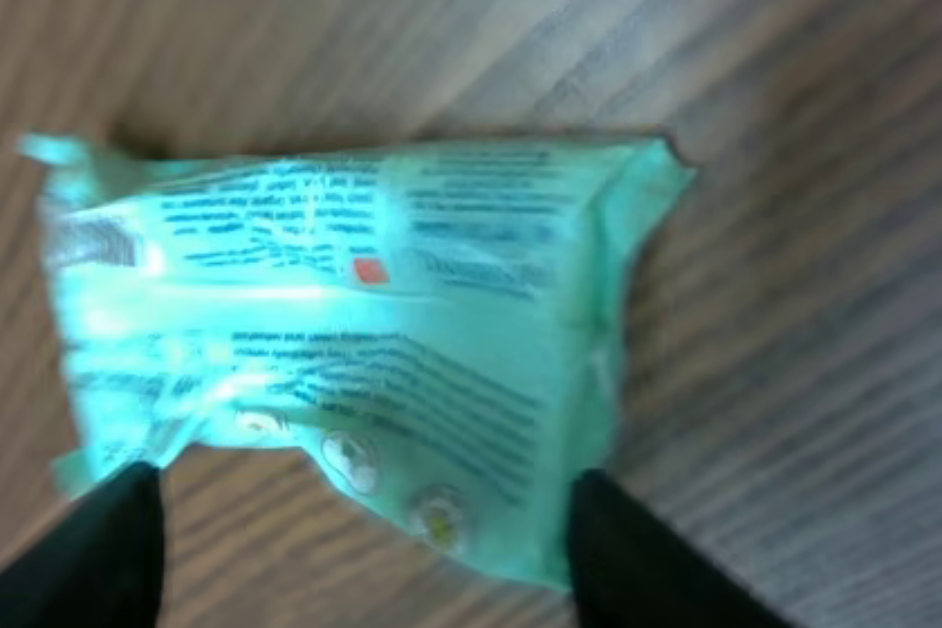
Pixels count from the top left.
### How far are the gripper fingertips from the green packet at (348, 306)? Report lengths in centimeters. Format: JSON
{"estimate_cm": 3.9}

